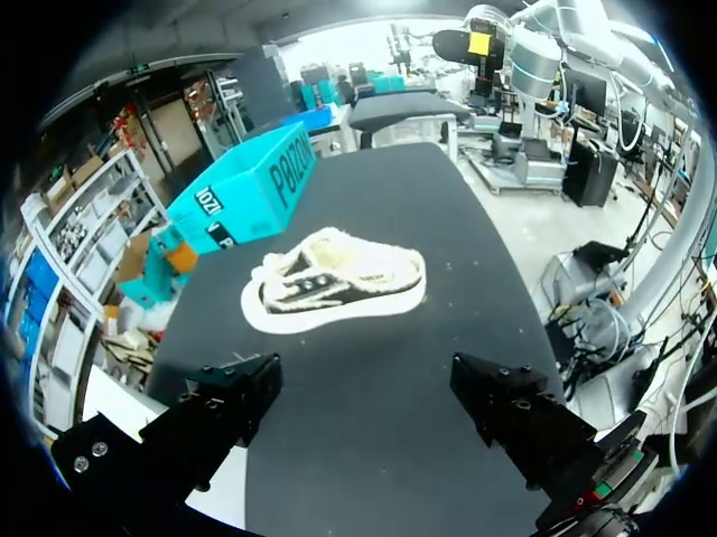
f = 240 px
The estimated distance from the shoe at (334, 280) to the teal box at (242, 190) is 29.4 cm.
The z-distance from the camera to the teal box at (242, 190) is 38.6 cm.
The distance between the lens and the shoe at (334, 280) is 24.7 cm.
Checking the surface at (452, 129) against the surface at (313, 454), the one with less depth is the surface at (313, 454).
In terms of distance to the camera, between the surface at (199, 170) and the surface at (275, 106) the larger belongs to the surface at (199, 170).
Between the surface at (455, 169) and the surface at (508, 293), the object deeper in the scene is the surface at (455, 169).
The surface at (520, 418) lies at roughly 5.0 cm from the camera.
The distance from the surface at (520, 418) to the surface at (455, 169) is 60.2 cm.
